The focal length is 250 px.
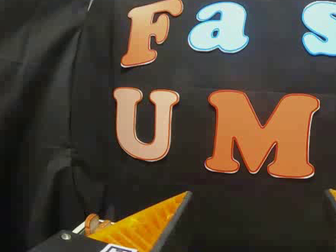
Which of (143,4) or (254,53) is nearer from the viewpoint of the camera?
(254,53)

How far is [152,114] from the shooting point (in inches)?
35.48

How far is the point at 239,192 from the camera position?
30.31 inches

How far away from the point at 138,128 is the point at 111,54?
0.362 metres

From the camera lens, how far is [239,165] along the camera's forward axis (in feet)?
2.495

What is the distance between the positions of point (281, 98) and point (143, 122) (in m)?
0.496

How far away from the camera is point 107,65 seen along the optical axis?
100.1 cm

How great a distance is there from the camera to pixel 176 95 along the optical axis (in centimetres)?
84.4

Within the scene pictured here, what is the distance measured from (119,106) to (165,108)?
21.0 centimetres

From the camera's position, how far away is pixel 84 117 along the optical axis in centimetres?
107.3

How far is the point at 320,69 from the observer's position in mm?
611

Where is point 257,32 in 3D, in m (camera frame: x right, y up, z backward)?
(0.265, 0.337, -0.695)

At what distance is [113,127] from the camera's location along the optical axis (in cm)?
100.3

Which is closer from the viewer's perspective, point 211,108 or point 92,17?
point 211,108

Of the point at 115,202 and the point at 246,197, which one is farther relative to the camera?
the point at 115,202

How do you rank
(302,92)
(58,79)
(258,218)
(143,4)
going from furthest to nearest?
(58,79), (143,4), (258,218), (302,92)

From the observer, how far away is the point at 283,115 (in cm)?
67.6

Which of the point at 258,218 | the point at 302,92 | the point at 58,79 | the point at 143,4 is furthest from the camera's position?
the point at 58,79

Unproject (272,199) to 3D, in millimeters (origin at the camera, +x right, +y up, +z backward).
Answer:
(308, -280, -720)

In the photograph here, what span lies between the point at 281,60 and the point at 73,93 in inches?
35.14

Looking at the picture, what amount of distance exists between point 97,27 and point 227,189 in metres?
0.925

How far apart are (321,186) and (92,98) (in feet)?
3.087

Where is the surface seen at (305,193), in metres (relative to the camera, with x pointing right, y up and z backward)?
(0.401, -0.258, -0.668)
